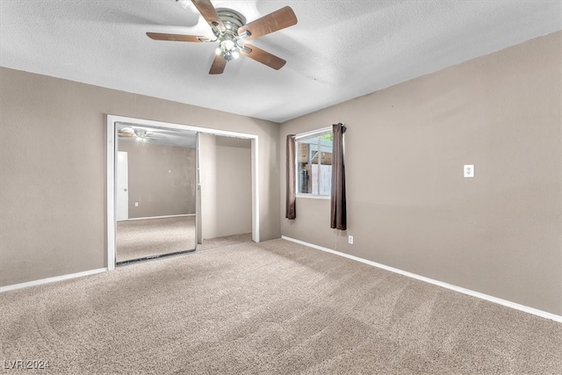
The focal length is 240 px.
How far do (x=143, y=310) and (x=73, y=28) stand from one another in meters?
2.44

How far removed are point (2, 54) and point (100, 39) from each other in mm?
1107

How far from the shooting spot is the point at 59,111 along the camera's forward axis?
2807mm

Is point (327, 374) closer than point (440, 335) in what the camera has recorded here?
Yes

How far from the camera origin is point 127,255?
3432mm

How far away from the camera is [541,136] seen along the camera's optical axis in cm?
201

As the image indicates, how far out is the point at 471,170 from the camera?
2.39 m

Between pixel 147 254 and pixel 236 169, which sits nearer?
pixel 147 254

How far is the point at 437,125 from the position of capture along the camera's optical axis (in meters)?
2.64

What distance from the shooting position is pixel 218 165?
5012 mm

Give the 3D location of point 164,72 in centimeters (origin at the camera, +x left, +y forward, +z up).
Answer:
(132, 268, 131)

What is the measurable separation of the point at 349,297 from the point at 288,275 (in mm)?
818

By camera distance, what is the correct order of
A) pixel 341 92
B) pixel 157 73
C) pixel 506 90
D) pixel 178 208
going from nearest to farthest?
pixel 506 90 → pixel 157 73 → pixel 341 92 → pixel 178 208

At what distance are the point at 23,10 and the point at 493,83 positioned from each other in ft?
12.9

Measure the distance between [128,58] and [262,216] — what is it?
315cm

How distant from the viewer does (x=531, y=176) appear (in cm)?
205

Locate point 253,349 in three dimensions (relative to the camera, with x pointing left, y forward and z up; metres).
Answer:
(0.19, 1.62, -1.11)

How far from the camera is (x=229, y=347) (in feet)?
5.38

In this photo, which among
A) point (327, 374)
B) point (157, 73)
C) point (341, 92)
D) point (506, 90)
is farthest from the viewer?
point (341, 92)

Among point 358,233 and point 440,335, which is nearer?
point 440,335

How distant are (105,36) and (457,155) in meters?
3.52

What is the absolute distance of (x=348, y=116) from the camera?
3.55 meters

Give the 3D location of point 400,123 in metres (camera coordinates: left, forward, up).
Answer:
(-1.50, 2.96, 0.80)
